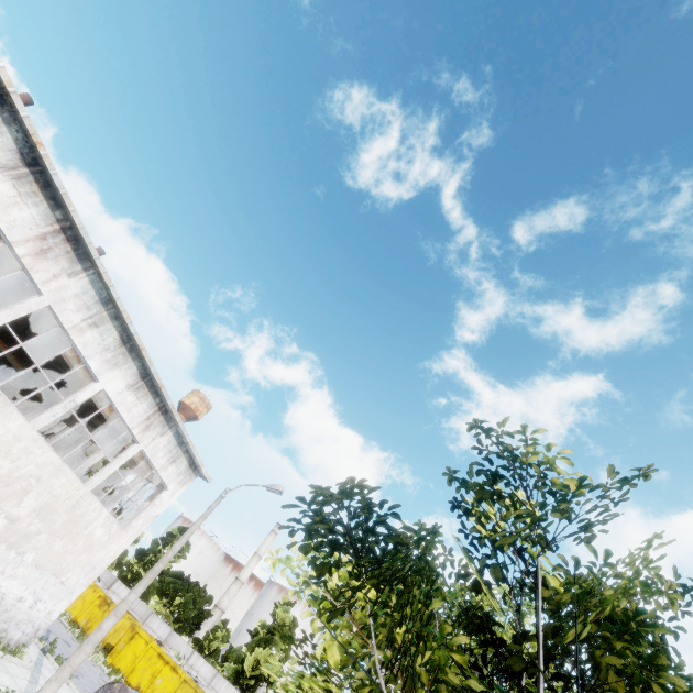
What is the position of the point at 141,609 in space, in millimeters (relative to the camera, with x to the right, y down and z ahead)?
(-19861, 25617, 34189)

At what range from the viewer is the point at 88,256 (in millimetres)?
13198

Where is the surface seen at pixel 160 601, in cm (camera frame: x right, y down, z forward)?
(-1904, 2612, 3606)

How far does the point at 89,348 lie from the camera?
14.1 meters

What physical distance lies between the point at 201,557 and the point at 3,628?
6355cm

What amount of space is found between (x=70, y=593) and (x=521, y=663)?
2084 centimetres

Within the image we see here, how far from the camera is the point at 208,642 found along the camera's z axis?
130 feet

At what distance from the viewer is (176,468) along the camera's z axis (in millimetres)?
19760

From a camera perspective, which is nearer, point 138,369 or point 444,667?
point 444,667

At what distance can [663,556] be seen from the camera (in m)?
2.80

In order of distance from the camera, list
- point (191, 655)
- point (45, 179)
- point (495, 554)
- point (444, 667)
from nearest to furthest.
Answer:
point (495, 554) → point (444, 667) → point (45, 179) → point (191, 655)

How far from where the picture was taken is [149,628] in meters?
32.8

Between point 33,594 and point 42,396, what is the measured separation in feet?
54.9

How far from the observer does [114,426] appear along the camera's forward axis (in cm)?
1904

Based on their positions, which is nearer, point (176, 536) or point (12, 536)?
point (12, 536)

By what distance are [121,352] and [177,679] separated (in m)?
24.8

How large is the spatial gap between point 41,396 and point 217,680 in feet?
90.2

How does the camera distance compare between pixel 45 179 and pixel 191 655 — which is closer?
pixel 45 179

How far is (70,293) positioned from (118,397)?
500cm

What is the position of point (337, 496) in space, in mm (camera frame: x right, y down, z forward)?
(-87, 1472, 3433)

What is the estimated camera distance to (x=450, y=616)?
6.05 m

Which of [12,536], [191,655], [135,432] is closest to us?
[12,536]

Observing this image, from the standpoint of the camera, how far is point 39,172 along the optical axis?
11.4 meters
